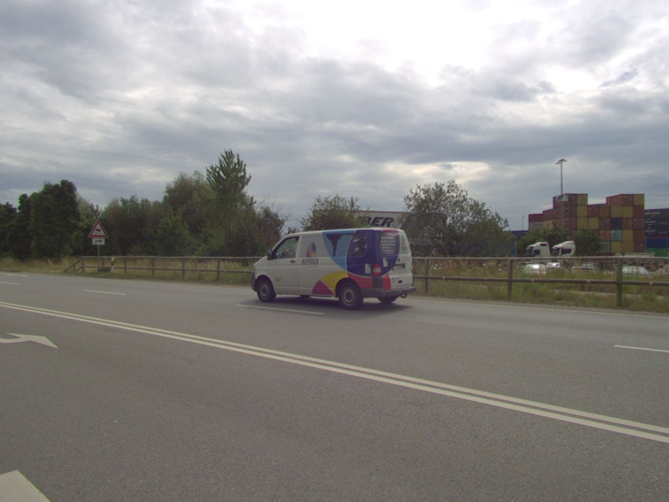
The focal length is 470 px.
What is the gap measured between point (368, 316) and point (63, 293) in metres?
13.3

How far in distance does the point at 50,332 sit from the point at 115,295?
851cm

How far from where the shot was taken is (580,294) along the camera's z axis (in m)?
14.0

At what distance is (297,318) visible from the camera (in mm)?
10091

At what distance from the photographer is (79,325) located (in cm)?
966

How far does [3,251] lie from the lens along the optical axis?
5983cm

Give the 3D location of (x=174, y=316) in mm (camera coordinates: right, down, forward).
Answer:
(-3700, 1452, 10741)

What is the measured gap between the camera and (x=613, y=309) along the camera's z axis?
10738mm

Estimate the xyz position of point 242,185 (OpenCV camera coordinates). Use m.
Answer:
(-7.24, -5.02, 36.80)

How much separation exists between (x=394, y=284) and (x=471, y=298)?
3386 mm

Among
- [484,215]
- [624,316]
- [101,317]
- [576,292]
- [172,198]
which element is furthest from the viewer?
[172,198]

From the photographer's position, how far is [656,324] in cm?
867

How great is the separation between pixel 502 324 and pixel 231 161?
3106 cm

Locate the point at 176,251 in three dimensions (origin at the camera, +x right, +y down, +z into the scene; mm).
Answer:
(-14931, -9, 44095)

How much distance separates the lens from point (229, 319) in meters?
10.1

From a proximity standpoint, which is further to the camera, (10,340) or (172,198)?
(172,198)

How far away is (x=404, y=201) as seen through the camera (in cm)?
2534

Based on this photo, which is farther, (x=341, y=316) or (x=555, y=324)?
(x=341, y=316)

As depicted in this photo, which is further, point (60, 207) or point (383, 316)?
point (60, 207)

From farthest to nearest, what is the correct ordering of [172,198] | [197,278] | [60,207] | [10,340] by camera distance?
1. [172,198]
2. [60,207]
3. [197,278]
4. [10,340]

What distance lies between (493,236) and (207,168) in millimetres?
21600

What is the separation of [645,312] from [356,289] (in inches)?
245

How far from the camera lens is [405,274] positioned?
10.2 meters
